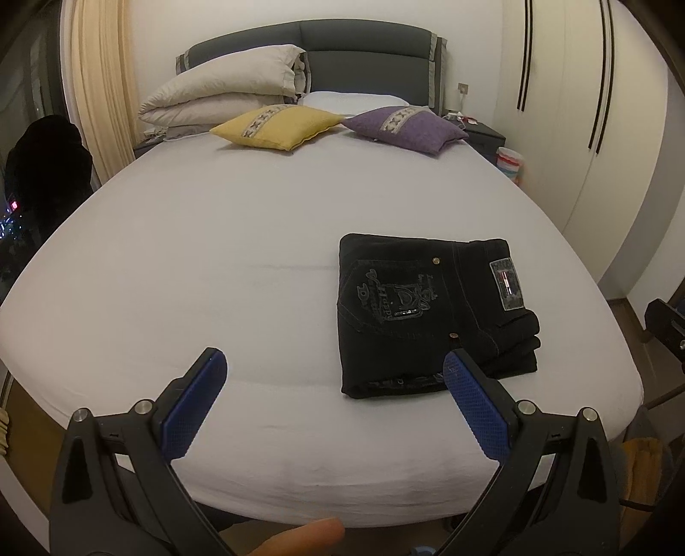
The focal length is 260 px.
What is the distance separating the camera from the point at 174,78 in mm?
977

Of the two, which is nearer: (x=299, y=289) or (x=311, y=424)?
(x=311, y=424)

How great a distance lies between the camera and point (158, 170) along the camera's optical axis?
82.9cm

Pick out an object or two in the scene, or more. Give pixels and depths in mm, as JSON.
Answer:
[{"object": "yellow cushion", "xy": [276, 126], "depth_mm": 793}, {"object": "purple cushion", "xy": [407, 126], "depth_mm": 810}, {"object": "white bed", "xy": [214, 257], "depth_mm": 437}, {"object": "folded beige duvet", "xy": [223, 94], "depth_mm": 1061}]

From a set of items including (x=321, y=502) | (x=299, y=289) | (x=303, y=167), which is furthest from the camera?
(x=303, y=167)

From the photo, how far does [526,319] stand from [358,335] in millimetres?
231

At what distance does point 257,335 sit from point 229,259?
0.172 metres

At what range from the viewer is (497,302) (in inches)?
12.64

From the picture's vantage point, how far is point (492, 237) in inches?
19.25

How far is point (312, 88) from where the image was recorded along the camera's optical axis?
1.457m

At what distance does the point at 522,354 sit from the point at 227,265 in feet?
1.534

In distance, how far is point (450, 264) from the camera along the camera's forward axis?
0.367m

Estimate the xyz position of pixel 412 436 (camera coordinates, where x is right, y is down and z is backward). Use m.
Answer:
(0.080, 0.167, -0.234)

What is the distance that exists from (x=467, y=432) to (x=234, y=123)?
1104 millimetres

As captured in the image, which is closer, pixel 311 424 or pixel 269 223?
pixel 311 424

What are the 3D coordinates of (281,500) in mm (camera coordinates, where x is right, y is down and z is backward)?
(-54, 216, -184)

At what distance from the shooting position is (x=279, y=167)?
2.394ft

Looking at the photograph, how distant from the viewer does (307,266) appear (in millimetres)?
419
